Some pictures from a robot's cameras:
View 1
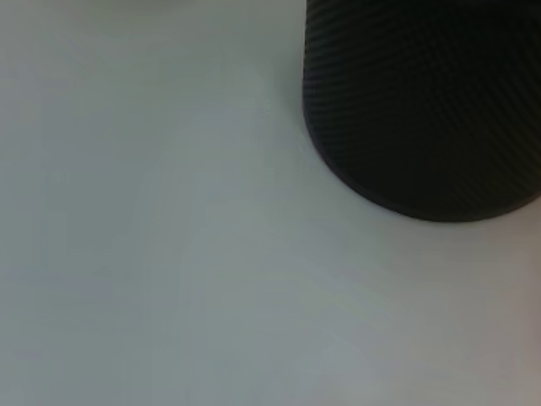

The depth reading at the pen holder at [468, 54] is one hundred seventy-three millimetres.
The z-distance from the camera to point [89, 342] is two hundred thirty-two millimetres.
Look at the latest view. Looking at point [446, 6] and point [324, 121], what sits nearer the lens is point [446, 6].
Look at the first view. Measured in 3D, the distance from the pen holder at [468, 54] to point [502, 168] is fifty-four millimetres.
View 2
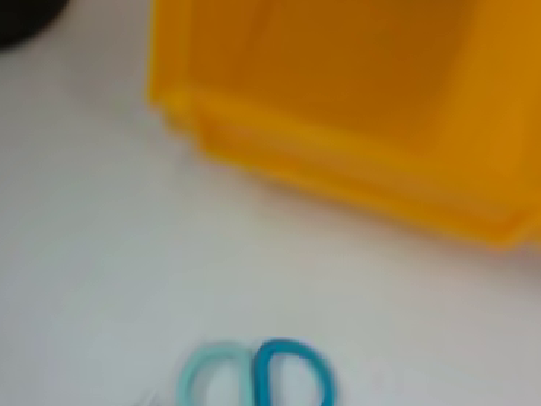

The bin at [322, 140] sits two hundred seventy-two millimetres from the camera.
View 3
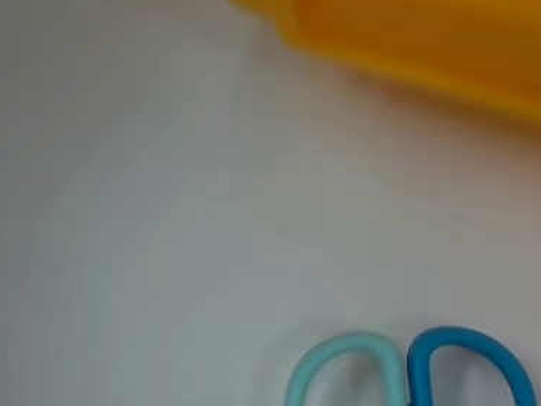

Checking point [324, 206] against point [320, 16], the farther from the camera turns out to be point [324, 206].
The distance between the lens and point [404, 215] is two hundred eleven millimetres.
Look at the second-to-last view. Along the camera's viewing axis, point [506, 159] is three hundred thirty-eight millimetres out.
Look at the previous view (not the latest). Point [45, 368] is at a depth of three hundred four millimetres.
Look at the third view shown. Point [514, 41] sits one hundred sixty-three millimetres from the camera.
